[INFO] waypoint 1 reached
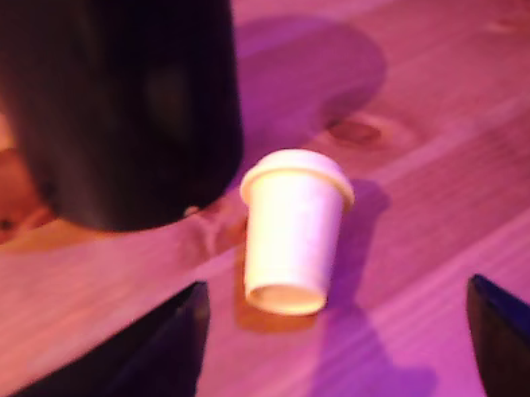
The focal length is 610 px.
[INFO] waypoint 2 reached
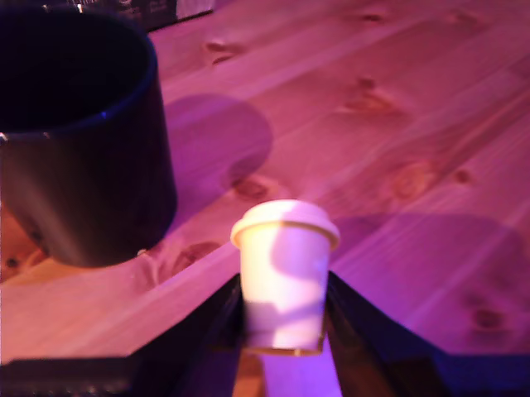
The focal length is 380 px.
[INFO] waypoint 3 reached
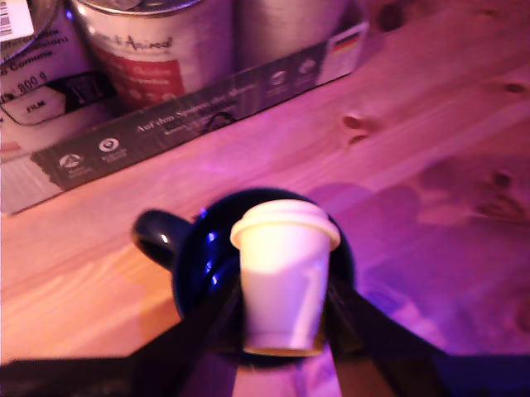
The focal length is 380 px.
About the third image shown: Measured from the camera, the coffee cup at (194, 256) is 18.1 centimetres away.
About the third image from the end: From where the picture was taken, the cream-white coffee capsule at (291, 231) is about 17.8 centimetres away.
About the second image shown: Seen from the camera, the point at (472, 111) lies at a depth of 30.4 centimetres.
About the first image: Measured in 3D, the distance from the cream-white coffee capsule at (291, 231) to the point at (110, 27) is 7.4 centimetres.
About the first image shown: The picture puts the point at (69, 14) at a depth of 15.2 centimetres.
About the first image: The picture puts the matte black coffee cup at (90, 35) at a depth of 15.8 centimetres.
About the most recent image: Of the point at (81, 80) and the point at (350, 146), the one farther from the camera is the point at (350, 146).
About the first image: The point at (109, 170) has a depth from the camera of 19.3 centimetres.
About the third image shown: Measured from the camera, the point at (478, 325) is 25.5 centimetres away.
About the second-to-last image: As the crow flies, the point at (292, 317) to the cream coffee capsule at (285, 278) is 1.0 centimetres.
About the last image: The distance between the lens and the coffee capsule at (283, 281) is 10.5 centimetres.
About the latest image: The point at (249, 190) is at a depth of 18.2 centimetres.
